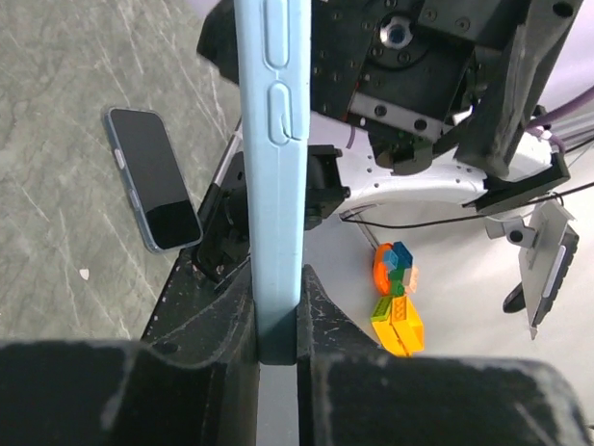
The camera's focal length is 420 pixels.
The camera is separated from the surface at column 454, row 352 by 60 inches.
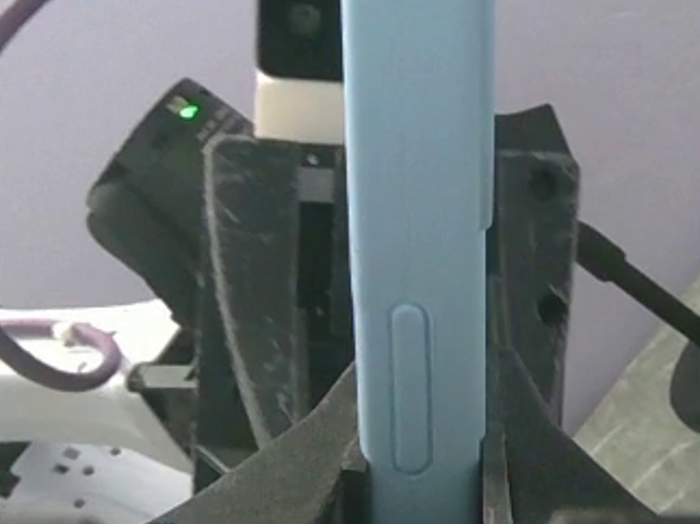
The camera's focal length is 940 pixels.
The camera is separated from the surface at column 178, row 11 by 29 inches.
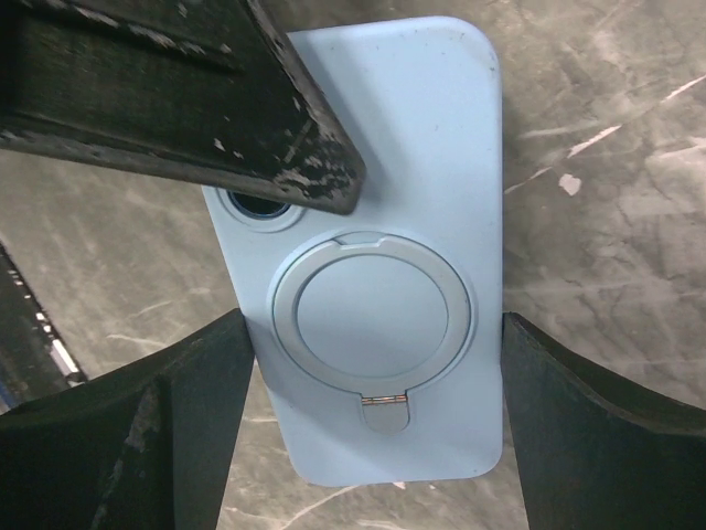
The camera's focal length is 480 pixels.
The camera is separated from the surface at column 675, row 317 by 6 inches.
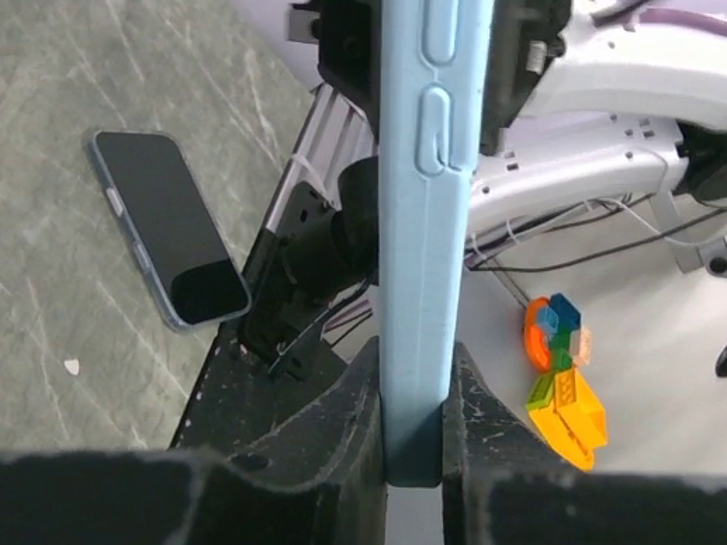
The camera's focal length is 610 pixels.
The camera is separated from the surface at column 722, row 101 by 14 inches.
